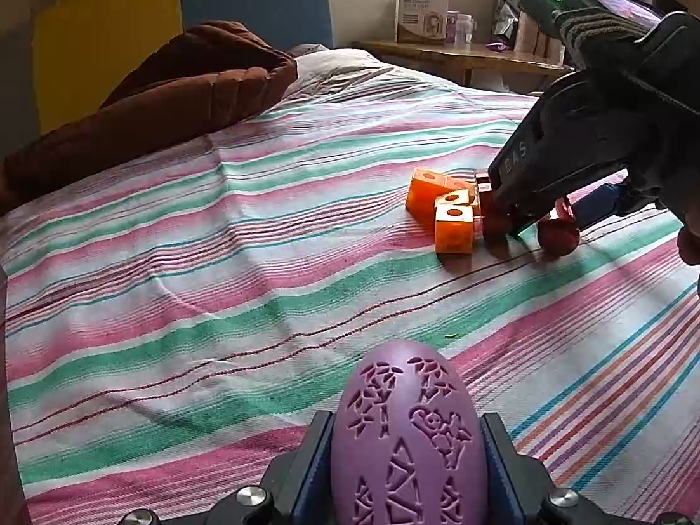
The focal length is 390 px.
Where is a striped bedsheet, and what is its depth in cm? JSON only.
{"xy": [193, 289], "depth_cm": 17.0}
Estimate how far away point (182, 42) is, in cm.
38.4
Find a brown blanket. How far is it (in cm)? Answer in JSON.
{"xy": [162, 99], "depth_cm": 28.7}
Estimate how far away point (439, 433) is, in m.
0.096
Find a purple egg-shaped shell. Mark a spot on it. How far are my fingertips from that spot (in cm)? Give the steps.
Where the fingertips would meet: at (405, 421), depth ≈ 13.1 cm
Purple egg-shaped shell: at (409, 467), depth ≈ 9.0 cm
Ahead = object depth − fingertip depth = 9.0 − 13.1 = -4.1 cm
Right of the fingertips ≈ 0.1 cm
Down from the fingertips ≈ 0.1 cm
Total distance = √(ahead² + right² + down²) = √((-4.1)² + 0.1² + 0.1²) = 4.1 cm
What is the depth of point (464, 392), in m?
0.111
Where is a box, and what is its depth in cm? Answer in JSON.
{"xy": [422, 7], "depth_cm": 87.9}
